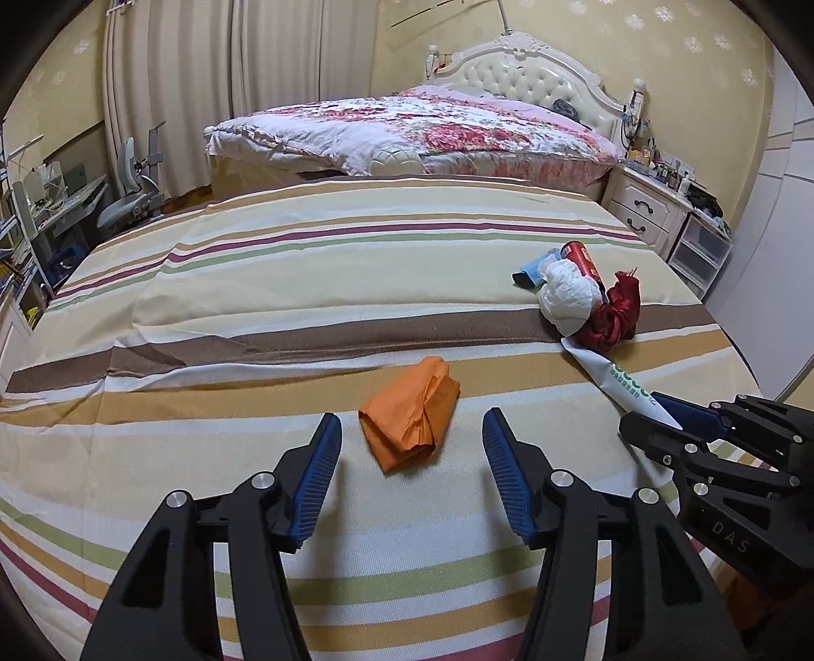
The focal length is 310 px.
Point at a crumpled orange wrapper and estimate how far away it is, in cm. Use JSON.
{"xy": [411, 416], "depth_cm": 11.8}
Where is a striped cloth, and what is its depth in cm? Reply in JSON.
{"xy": [254, 284], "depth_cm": 20.1}
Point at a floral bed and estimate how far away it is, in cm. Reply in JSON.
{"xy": [417, 132], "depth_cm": 54.9}
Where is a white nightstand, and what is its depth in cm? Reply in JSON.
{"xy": [646, 208], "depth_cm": 126.3}
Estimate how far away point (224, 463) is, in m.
0.116
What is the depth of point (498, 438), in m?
0.097
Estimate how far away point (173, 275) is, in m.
0.206
